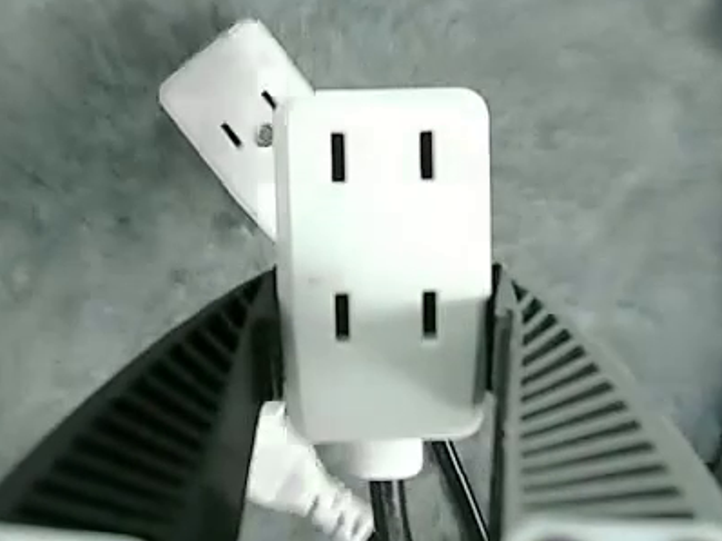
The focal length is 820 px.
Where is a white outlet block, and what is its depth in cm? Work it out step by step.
Position in the image: (383, 169)
Endpoints: (382, 91), (387, 440)
Size in pixels = √((387 − 382)² + (440 − 91)²) = 349 px
True size ≈ 5.3 cm
Distance from the camera = focal length × true size / size in pixels = 820 × 5.3 / 349 = 12.5 cm
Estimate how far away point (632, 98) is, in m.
0.19
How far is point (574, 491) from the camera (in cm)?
8.3
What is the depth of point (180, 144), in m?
0.20
